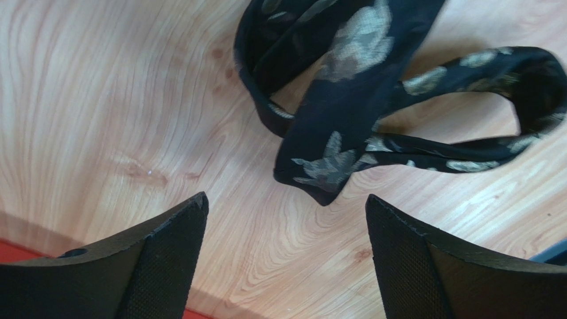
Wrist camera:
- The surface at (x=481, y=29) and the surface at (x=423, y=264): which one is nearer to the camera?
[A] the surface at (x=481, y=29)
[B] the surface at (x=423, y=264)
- B
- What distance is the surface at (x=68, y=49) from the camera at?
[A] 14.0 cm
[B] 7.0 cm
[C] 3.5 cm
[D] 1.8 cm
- A
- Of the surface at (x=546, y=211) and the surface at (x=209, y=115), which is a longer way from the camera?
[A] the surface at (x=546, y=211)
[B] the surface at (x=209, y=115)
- A
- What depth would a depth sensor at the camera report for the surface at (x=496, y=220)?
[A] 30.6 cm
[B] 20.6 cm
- B
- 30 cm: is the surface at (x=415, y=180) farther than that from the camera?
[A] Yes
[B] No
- B
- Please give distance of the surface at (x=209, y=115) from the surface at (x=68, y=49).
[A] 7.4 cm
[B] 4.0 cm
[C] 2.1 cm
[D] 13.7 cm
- A
